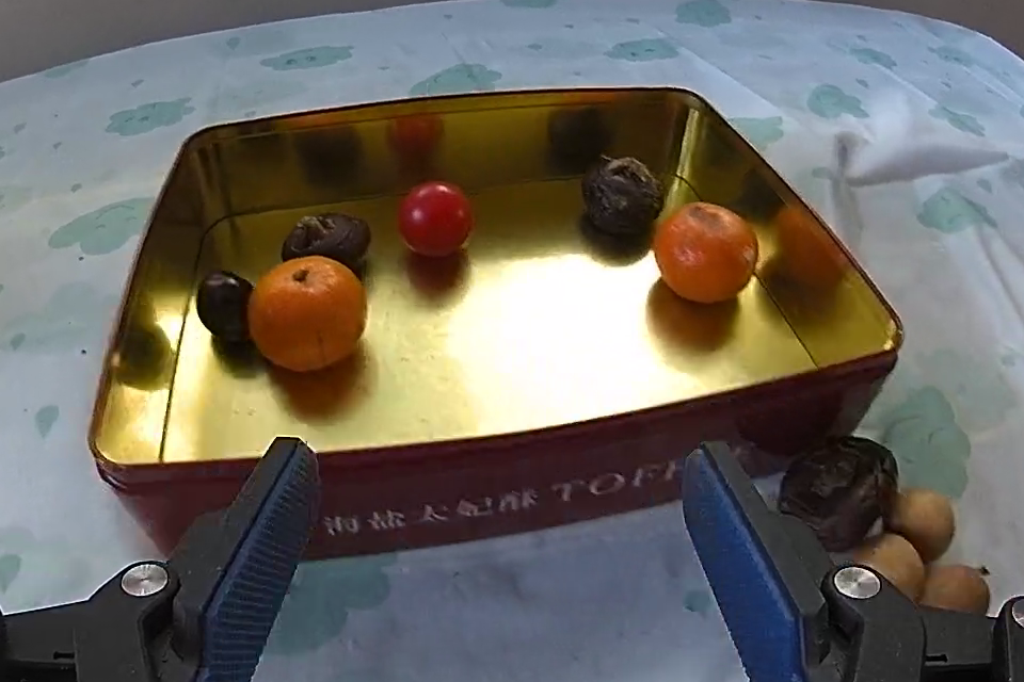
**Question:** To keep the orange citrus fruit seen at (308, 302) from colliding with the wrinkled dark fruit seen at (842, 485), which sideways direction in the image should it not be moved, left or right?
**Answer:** right

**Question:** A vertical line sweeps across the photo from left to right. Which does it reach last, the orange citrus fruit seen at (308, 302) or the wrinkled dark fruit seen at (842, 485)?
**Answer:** the wrinkled dark fruit

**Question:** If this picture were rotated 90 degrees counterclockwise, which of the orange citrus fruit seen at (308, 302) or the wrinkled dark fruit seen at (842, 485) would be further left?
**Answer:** the orange citrus fruit

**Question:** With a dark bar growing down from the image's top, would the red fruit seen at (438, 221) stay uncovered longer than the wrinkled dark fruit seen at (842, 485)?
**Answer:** no

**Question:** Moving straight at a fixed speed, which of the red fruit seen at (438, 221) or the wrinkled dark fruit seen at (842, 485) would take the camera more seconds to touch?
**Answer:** the red fruit

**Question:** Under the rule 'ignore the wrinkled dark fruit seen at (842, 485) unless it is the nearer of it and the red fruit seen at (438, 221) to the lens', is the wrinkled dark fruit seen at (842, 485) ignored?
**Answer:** no

